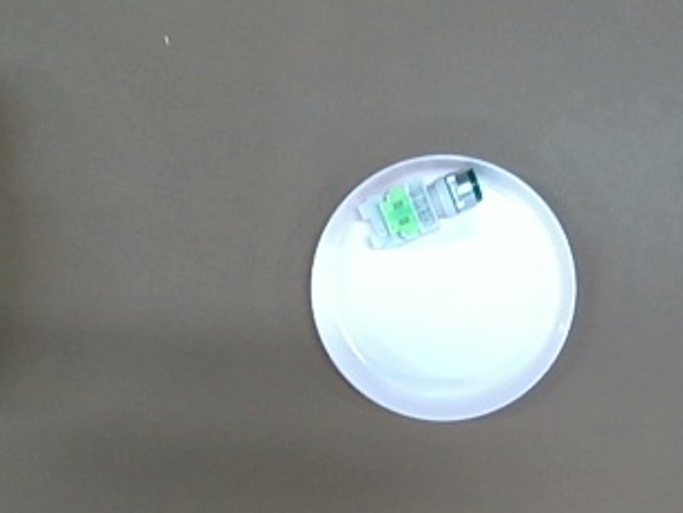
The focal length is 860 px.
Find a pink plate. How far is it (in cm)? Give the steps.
Location: (449, 330)
Edges: (444, 155), (444, 421)
Size in the image = 421 - 155 = 266 px
Actual size ≈ 18.6 cm
Distance = focal length × actual size / size in the image = 860 × 18.6 / 266 = 60.1 cm
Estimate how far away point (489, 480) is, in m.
0.634
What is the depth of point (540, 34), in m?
0.586
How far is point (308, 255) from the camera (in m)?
0.615
